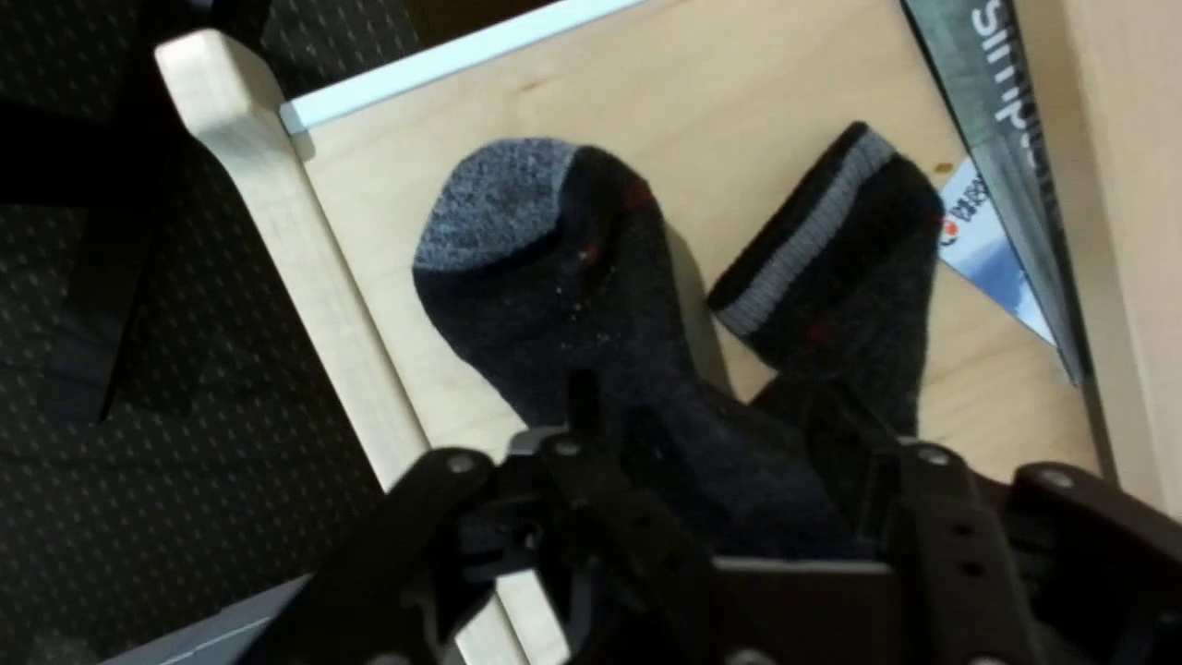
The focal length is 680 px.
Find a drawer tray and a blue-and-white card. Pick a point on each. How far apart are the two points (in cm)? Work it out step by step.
Drawer tray: pixel (719, 102), depth ≈ 21.3 cm
Blue-and-white card: pixel (983, 264), depth ≈ 23.2 cm
Gap across the image ≈ 10.6 cm
Depth gap = 23.2 - 21.3 = 1.9 cm
Straight-line distance = sqrt(gap across the image^2 + depth gap^2) = sqrt(10.6^2 + 1.9^2) = 10.8 cm
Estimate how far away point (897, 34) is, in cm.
21.5
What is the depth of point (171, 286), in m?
0.869
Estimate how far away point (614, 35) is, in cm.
20.5
